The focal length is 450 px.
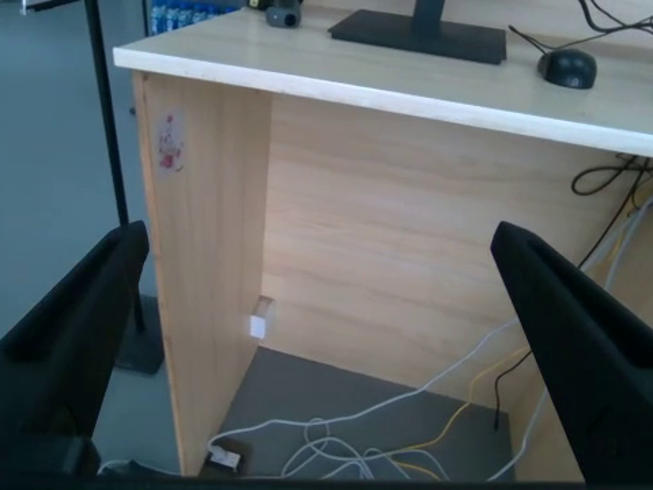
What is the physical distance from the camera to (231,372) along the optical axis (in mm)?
1137

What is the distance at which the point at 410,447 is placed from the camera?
1.145 meters

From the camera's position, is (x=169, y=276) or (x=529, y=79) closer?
(x=529, y=79)

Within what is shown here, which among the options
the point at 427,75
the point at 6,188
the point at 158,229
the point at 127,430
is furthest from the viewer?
the point at 6,188

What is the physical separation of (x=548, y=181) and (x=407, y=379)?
67.5 cm

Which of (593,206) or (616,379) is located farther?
(593,206)

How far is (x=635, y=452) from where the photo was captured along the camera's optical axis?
3.15 inches

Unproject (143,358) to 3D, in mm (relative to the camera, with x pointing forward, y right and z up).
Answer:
(1261, -544, -339)

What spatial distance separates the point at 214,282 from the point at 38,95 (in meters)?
2.525

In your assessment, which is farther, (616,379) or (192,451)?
(192,451)

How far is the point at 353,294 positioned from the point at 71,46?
3230mm

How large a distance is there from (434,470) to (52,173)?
2.075 m

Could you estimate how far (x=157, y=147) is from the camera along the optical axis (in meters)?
0.550

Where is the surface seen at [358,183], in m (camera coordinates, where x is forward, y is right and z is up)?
(0.968, 0.066, 0.132)

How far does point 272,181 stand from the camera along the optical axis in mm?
1003

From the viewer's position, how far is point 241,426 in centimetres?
114.1

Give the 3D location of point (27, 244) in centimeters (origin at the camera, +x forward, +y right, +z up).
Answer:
(171.8, -123.4, 0.2)

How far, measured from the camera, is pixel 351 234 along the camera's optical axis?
1050 millimetres

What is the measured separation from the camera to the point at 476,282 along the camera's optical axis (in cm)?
105.9

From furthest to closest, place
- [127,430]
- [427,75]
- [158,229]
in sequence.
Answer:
[127,430] → [158,229] → [427,75]

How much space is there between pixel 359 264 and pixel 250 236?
0.278 metres

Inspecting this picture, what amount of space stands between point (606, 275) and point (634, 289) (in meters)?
0.097

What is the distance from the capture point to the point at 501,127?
427 millimetres
